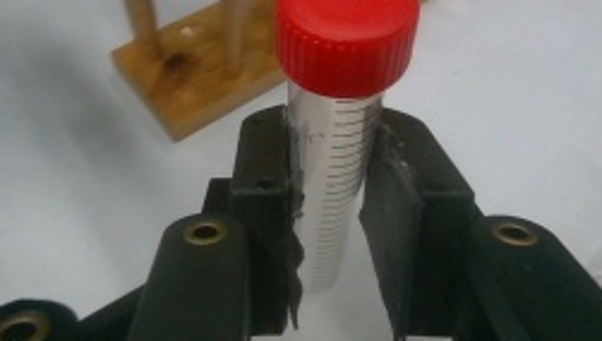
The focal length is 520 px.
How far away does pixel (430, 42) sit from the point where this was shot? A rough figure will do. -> 0.32m
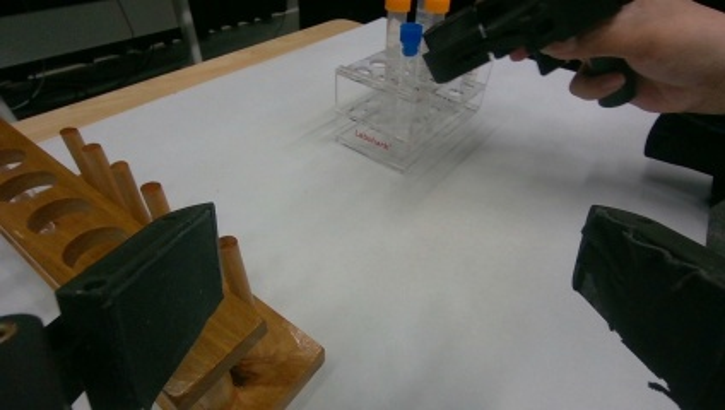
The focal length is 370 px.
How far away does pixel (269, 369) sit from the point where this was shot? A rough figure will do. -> 0.18m
